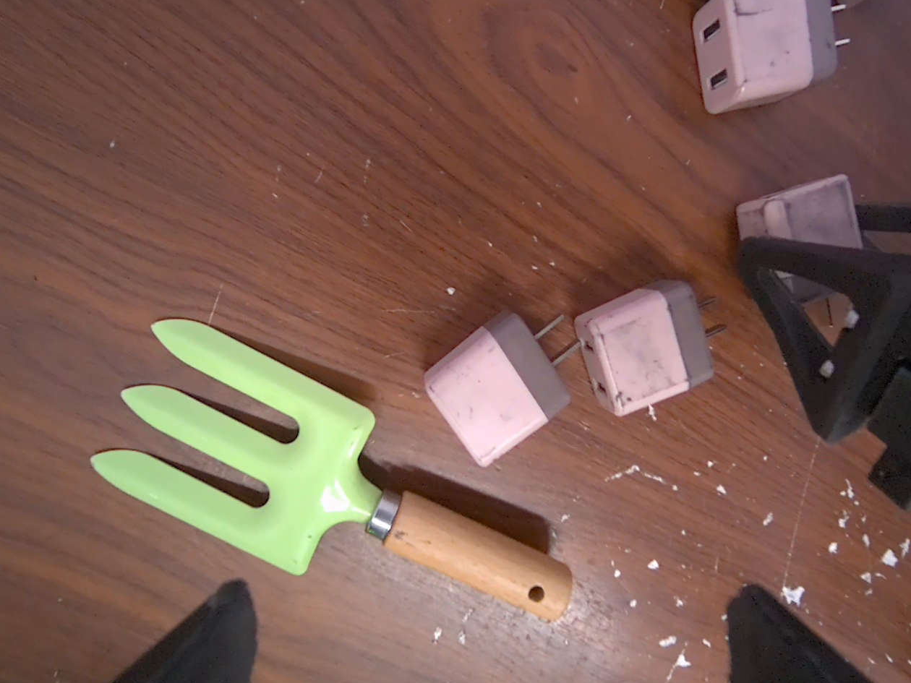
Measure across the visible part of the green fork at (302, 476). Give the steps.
Actual size ≈ 19.1 cm
Edge pixels: (127, 389), (566, 608)
Apparent size = √((566 − 127)² + (608 − 389)²) = 491 px
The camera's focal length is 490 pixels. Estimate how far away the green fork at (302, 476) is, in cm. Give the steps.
Depth = focal length × actual size ÷ apparent size = 490 × 19.1 ÷ 491 = 19.1 cm
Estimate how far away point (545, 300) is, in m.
0.215
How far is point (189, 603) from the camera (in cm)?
19.6
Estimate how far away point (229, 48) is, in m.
0.182
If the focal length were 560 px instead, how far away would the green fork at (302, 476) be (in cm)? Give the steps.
Depth = focal length × actual size ÷ apparent size = 560 × 19.1 ÷ 491 = 21.8 cm
